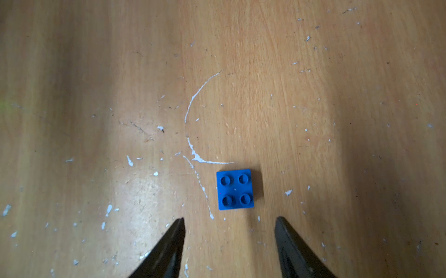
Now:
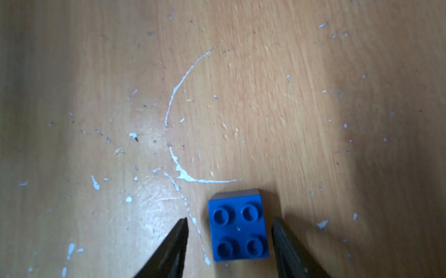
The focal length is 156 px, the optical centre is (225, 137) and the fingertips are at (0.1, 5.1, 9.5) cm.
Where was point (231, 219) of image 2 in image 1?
[231, 182]
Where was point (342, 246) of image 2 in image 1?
[300, 206]
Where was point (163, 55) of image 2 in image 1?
[185, 72]
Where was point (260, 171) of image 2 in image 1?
[250, 156]
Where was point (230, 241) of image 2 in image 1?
[230, 196]
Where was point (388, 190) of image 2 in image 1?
[329, 172]
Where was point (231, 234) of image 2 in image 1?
[231, 192]
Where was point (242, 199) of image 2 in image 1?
[238, 171]
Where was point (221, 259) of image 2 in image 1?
[224, 207]
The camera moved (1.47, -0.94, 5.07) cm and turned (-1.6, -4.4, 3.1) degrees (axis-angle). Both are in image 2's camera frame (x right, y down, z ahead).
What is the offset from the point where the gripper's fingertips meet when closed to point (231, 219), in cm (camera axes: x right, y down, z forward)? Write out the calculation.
Same point in image 1: (231, 182)
Lens distortion: small
Corrected for the turn = (231, 182) rotated by (1.6, 4.4, -3.1) degrees = (245, 177)
Shift in y = 177 - 219 = -42 px
Pixels from centre = 177 - 137 = 40 px
Depth = (focal length * move down - pixels from centre * move ahead) / shift = (156 * (-0.94) - 40 * 5.07) / (-42) = (-146.64 - 202.8) / (-42) = -349.44 / (-42) = 8.3 cm
Right of the camera ≈ 0.3 cm
Down from the camera ≈ 4.1 cm
From the fingertips = (right, down, depth) - fingertips = (0.3, 4.1, 8.3) - (0.1, 5.1, 9.5) = (0.2, -1.0, -1.2) cm
Is that point where the fingertips would close? maybe
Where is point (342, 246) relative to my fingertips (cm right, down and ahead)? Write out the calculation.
Same point in image 1: (300, 206)
Lens distortion: small
Corrected for the turn = (300, 206) rotated by (1.6, 4.4, -3.1) degrees = (318, 199)
Shift in y = 199 - 246 = -47 px
Pixels from centre = 199 - 137 = 62 px
Depth = (focal length * move down - pixels from centre * move ahead) / shift = (156 * (-0.94) - 62 * 5.07) / (-47) = (-146.64 - 314.34) / (-47) = -460.98 / (-47) = 9.8 cm
Right of the camera ≈ 7.3 cm
Down from the camera ≈ 6.4 cm
From the fingertips = (right, down, depth) - fingertips = (7.3, 6.4, 9.8) - (0.1, 5.1, 9.5) = (7.2, 1.3, 0.3) cm
Is that point where the fingertips would close? no
